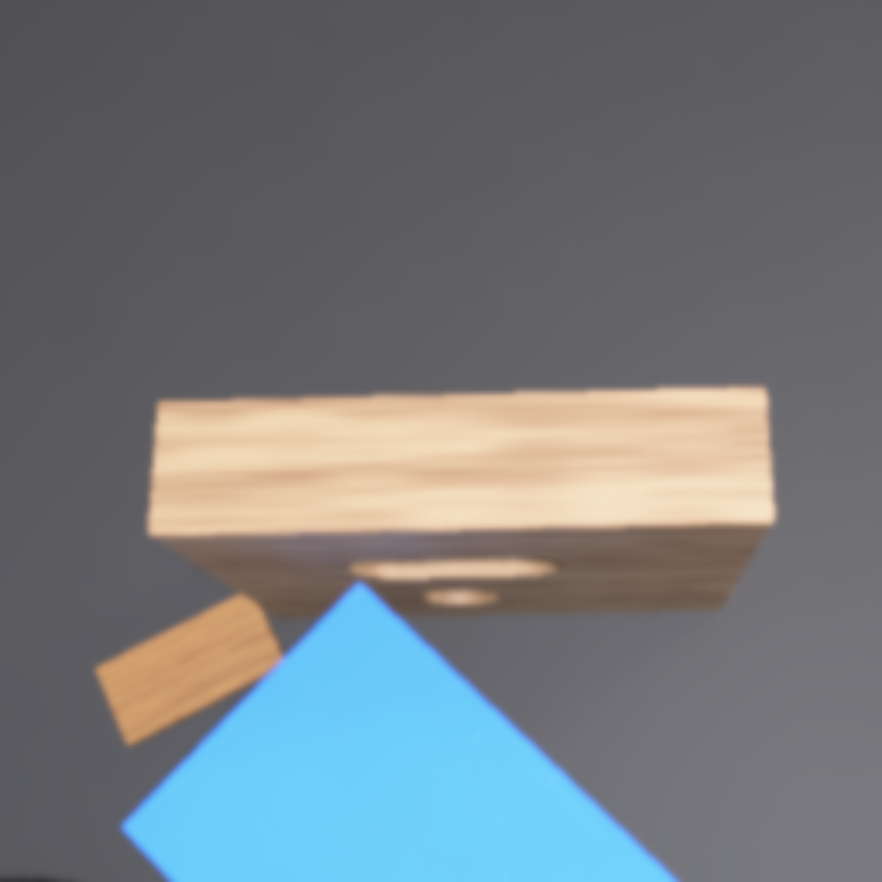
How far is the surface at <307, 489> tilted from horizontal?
approx. 0 degrees

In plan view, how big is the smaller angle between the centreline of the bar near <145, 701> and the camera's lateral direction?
approx. 26 degrees

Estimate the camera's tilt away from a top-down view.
approx. 19 degrees

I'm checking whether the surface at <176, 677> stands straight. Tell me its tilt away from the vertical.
approx. 90 degrees

